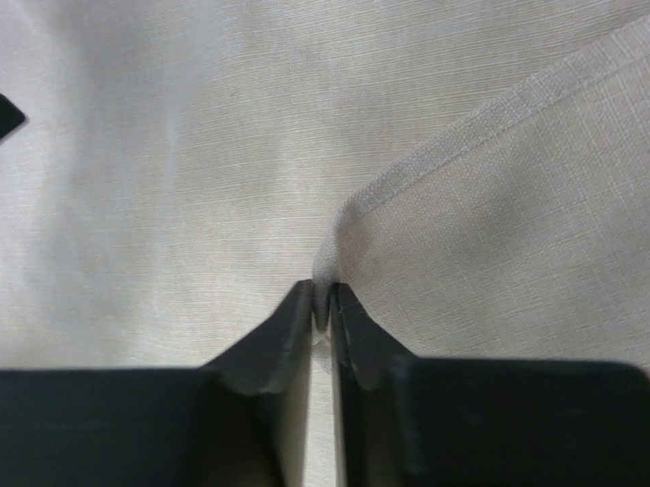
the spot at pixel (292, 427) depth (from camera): 8 cm
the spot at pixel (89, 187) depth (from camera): 24 cm
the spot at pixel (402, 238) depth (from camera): 17 cm
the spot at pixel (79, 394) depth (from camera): 3 cm
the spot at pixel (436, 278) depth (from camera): 17 cm
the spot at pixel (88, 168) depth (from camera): 24 cm
